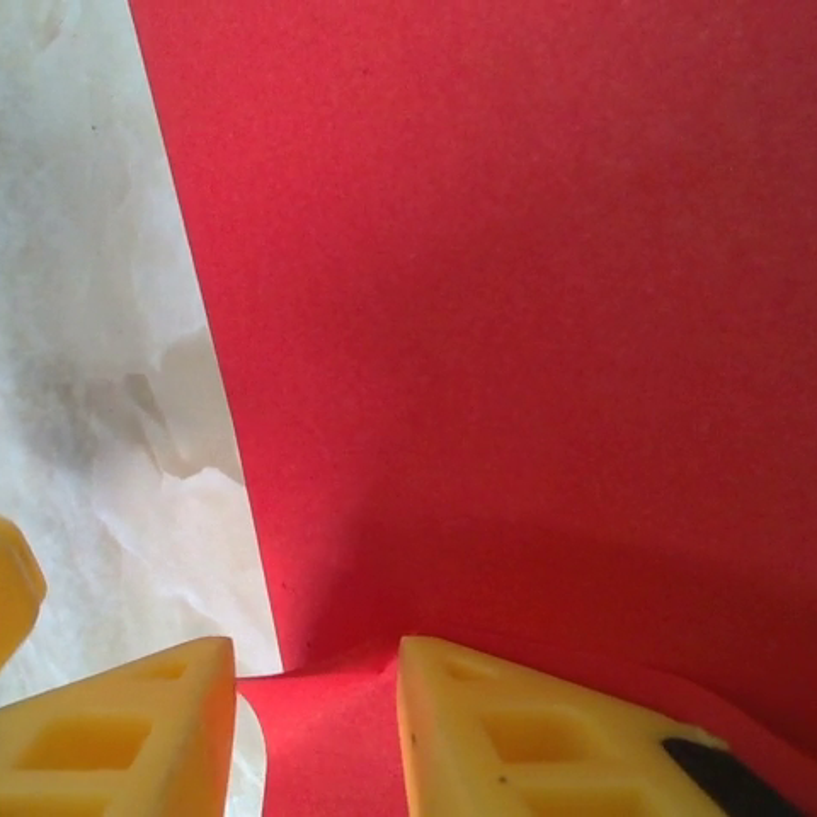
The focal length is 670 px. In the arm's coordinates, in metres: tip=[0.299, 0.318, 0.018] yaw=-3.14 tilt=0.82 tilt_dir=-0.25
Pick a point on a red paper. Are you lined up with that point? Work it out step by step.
Red paper: pixel (525, 247)
Where the gripper would land, going straight down: (355, 646)
Offset right in the image ≈ 0.022 m
Offset up in the image ≈ 0.057 m
Image right, in the arm's axes = (cos(yaw), sin(yaw)) = (cos(-3.14), sin(-3.14)) = (-1.000, -0.002)
Image up, in the arm's axes = (-sin(yaw), cos(yaw)) = (0.002, -1.000)
Move = offset right * image right + offset up * image up = 0.022 * (-1.000, -0.002) + 0.057 * (0.002, -1.000) = (-0.022, -0.057) m
Goal = tip + move = (0.299, 0.318) + (-0.022, -0.057) = (0.277, 0.261) m
Length of the move = sqrt((-0.022)^2 + (-0.057)^2) = 0.061 m
Lined up (within 0.02 m)? 0.061 >= 0.02, so no
